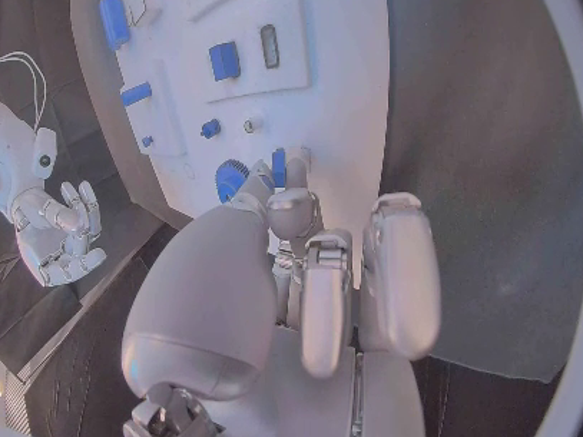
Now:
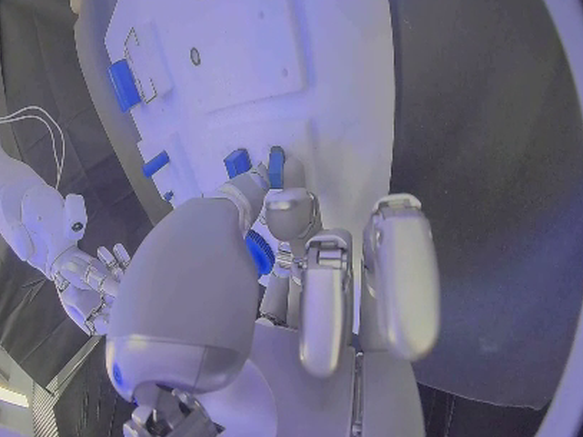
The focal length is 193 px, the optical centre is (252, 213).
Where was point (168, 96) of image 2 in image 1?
[157, 20]
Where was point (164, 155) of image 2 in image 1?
[146, 87]
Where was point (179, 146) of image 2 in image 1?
[163, 73]
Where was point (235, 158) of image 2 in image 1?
[221, 44]
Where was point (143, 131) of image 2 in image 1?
[128, 73]
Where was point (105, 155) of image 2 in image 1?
[89, 131]
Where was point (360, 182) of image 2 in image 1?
[359, 55]
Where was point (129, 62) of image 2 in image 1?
out of view
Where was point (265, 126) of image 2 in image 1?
[256, 11]
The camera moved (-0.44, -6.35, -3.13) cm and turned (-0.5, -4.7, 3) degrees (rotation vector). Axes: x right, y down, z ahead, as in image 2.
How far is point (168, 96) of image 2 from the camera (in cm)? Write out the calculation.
In image 1: (157, 20)
Lens distortion: too large to triangulate
Estimated depth: about 20.3 cm
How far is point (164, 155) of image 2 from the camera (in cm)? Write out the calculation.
In image 1: (146, 87)
Lens distortion: too large to triangulate
Estimated depth: about 25.0 cm
